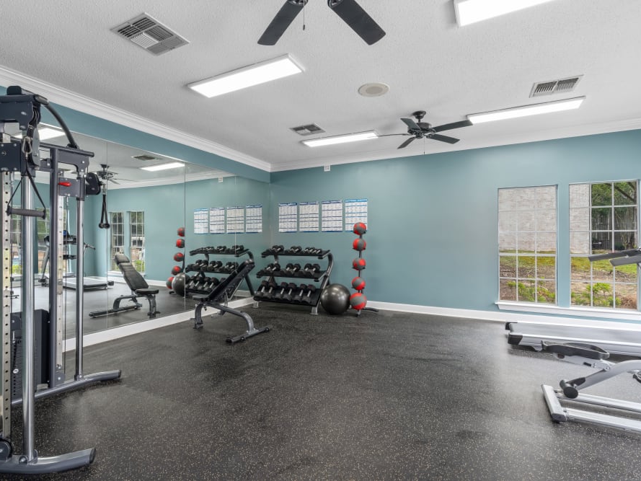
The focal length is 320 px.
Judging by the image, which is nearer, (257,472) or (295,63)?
(257,472)

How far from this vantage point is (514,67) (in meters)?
2.83

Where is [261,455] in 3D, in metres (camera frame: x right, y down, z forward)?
(-0.32, 1.17, 1.71)

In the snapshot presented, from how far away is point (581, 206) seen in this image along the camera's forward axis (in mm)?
4405

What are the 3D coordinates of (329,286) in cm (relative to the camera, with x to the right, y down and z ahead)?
(15, 76, 518)

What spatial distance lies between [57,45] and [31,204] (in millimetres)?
1556

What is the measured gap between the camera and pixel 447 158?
5.06 m

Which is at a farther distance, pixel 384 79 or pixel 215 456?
pixel 384 79

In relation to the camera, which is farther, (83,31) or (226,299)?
(226,299)

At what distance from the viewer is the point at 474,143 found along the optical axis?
15.9ft

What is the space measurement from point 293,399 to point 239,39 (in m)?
2.76

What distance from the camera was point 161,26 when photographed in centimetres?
228

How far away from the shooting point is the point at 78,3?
205 centimetres

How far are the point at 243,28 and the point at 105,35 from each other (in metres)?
1.06

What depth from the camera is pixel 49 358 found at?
221cm

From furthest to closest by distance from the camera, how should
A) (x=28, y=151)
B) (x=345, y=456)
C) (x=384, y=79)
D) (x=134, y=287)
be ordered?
1. (x=134, y=287)
2. (x=384, y=79)
3. (x=345, y=456)
4. (x=28, y=151)

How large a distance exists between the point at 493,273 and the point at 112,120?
5483 millimetres

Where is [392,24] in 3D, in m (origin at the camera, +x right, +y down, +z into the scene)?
(0.52, -1.56, 2.28)

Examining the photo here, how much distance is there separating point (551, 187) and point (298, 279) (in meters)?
4.31

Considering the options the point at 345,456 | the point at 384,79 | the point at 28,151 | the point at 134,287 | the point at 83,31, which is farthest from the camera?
the point at 134,287

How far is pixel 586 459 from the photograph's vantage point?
170 centimetres

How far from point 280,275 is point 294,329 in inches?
55.6

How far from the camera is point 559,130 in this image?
4.38 meters
